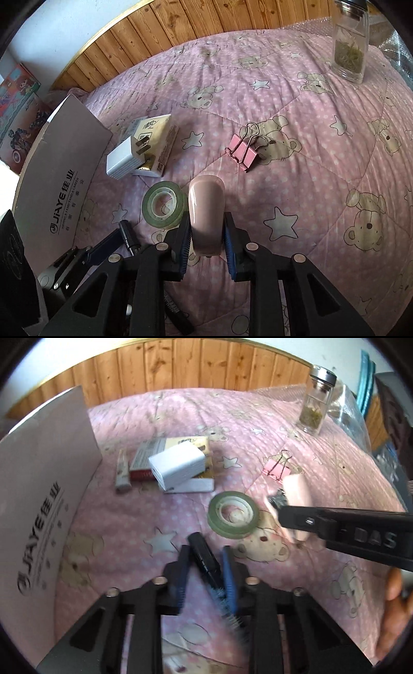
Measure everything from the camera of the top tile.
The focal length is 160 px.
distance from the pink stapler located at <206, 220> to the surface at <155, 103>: 231 millimeters
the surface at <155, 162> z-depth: 160 millimeters
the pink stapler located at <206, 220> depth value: 99 millimeters
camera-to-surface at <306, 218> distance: 106 millimeters
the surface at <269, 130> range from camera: 153 millimeters
